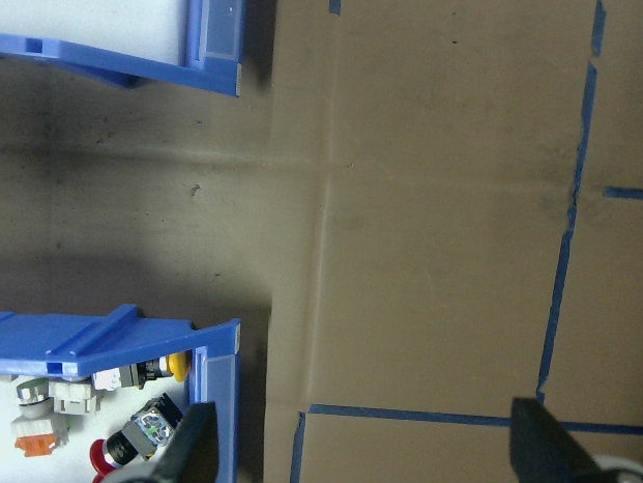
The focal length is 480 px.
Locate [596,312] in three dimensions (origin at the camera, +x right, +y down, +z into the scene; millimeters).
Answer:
(270, 70, 465)

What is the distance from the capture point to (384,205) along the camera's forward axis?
0.447 metres

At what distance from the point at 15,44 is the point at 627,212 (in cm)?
51.3

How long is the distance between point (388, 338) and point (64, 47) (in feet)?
1.167

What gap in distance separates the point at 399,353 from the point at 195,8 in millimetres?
355

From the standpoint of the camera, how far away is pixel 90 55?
0.308m

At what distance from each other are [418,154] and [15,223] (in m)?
0.381

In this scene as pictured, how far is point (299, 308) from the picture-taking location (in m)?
0.464

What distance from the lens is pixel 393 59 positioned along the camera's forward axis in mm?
426

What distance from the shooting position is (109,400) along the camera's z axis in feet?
1.466

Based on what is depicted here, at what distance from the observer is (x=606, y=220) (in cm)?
45.0

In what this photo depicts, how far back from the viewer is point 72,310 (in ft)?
1.518

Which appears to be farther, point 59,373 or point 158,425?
point 158,425

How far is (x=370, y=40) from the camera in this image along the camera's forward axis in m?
0.423

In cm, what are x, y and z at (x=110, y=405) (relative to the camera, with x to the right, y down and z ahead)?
(-19.6, 15.2, 44.8)

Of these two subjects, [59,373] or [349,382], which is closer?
[59,373]

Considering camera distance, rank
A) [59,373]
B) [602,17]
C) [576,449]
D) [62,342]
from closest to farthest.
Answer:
[576,449] < [59,373] < [62,342] < [602,17]

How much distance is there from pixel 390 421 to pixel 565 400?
178 millimetres

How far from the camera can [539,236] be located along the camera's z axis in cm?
45.3

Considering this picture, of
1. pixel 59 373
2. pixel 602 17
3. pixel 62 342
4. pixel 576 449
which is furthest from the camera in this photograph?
pixel 602 17

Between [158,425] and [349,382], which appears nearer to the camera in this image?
[158,425]

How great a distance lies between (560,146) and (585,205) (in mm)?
61

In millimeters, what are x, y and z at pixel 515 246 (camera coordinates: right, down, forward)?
(185, 4, 454)
